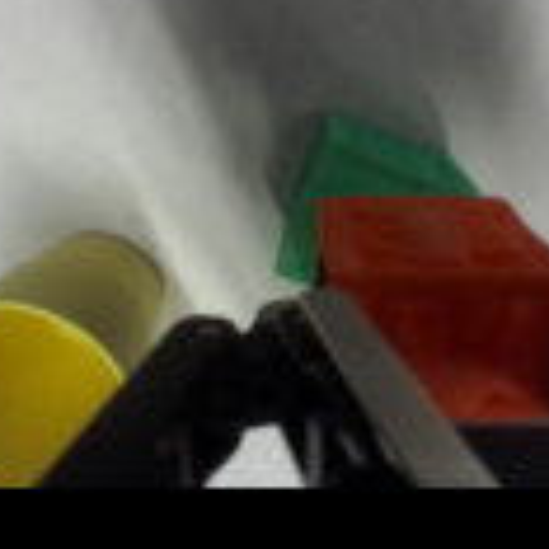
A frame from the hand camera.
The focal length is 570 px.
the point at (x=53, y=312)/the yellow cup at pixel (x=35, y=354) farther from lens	The yellow cup at pixel (x=35, y=354).
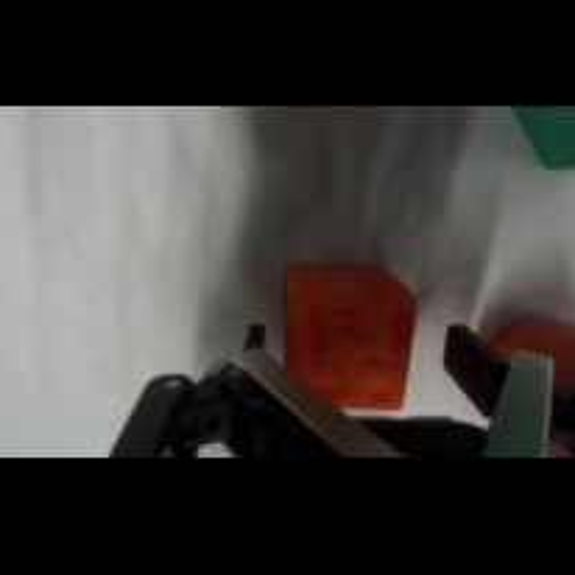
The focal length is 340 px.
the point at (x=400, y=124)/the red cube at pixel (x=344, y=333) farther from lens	The point at (x=400, y=124).
